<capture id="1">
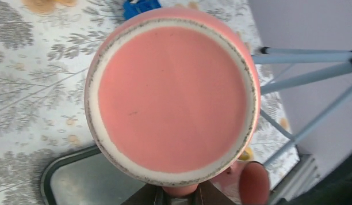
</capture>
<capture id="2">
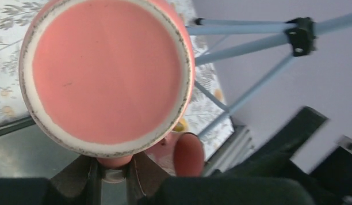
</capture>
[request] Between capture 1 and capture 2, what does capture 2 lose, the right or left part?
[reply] left
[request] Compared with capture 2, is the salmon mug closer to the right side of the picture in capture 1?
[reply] yes
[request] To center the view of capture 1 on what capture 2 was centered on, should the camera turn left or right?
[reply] right
